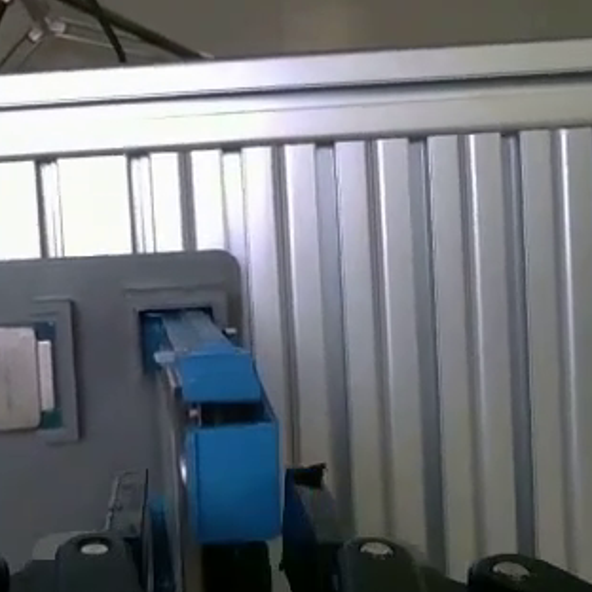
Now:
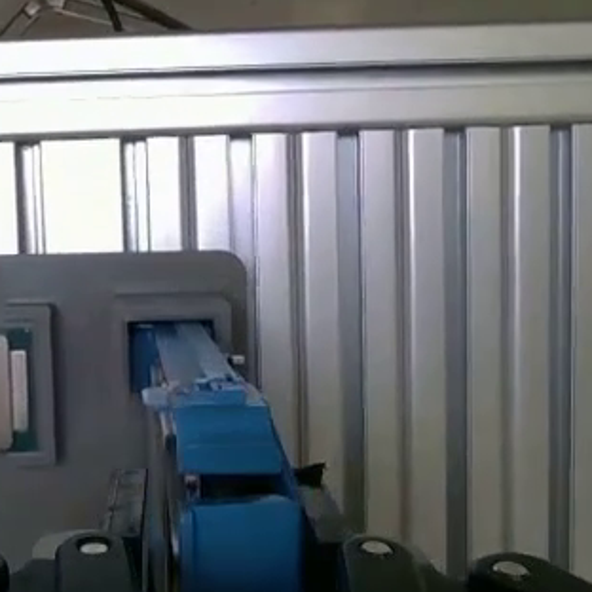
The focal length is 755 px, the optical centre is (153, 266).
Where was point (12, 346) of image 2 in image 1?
[38, 337]
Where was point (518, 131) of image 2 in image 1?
[473, 139]
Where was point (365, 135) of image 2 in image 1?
[339, 146]
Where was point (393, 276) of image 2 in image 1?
[369, 269]
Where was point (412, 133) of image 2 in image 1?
[381, 143]
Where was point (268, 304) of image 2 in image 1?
[260, 298]
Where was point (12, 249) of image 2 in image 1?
[35, 254]
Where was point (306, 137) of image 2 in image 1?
[288, 149]
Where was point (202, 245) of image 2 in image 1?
[200, 246]
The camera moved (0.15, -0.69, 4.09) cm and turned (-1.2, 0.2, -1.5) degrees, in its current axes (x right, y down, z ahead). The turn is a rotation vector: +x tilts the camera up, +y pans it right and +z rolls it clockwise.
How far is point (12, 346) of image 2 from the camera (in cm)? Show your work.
Same point in image 1: (38, 337)
Lens distortion: small
Corrected for the turn = (38, 337) rotated by (1.2, -0.2, 1.5) degrees = (34, 318)
Shift in y = 318 - 346 = -28 px
Pixels from centre = 318 - 266 = 52 px
Depth = (focal length × move down - pixels from centre × move ahead) / shift = (755 × (-0.69) - 52 × 4.09) / (-28) = (-520.95 - 212.68) / (-28) = -733.63 / (-28) = 26.2 cm
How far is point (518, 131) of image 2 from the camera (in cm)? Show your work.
Same point in image 1: (473, 139)
Lens distortion: small
Corrected for the turn = (473, 139) rotated by (1.2, -0.2, 1.5) degrees = (474, 131)
Shift in x = 474 - 518 = -44 px
Pixels from centre = 474 - 153 = 321 px
Depth = (focal length × move right - pixels from centre × move ahead) / shift = (755 × 0.15 - 321 × 4.09) / (-44) = (113.25 - 1312.89) / (-44) = -1199.64 / (-44) = 27.3 cm
